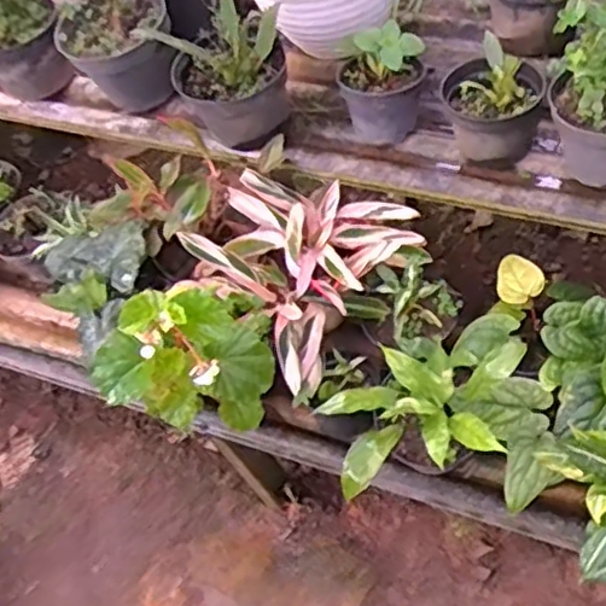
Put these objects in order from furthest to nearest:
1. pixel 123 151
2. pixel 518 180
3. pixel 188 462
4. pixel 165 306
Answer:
1. pixel 123 151
2. pixel 188 462
3. pixel 518 180
4. pixel 165 306

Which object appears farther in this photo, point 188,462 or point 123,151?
point 123,151

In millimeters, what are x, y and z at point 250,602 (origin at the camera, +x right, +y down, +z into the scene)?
(-101, 613, 1591)

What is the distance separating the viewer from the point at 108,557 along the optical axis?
5.737ft

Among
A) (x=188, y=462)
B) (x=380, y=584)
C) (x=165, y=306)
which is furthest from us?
(x=188, y=462)

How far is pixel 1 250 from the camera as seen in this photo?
164.5cm

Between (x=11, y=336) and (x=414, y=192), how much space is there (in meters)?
0.895

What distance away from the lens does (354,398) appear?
1.068m

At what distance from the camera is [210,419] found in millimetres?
1359

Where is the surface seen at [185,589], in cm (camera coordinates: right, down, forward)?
(-23.8, 59.9, 164.5)

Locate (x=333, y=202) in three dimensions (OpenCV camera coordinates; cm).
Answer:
(5.4, -16.7, 126.0)

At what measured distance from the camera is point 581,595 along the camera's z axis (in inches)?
56.31

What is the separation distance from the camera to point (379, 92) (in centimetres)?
117.9

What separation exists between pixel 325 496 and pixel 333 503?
2.5 cm

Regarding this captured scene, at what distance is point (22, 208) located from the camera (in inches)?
61.48

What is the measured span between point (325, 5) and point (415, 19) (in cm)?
25.0

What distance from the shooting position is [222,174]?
1302 millimetres

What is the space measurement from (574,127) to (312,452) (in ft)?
2.287

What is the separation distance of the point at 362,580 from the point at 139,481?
1.966ft

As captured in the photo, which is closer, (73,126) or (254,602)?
(73,126)

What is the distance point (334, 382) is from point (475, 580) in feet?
1.941

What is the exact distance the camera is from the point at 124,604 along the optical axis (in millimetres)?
1679

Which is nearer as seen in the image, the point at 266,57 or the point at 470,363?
the point at 470,363
